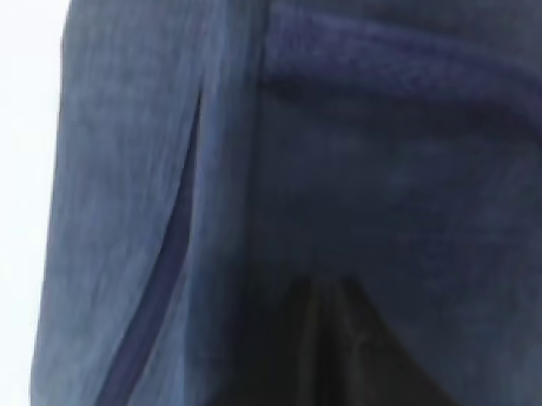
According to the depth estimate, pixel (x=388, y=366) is 84 mm from the camera.
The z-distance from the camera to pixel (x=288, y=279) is 117 mm.
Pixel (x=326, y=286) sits 114 mm from the camera.
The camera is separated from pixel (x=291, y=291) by 110 mm.
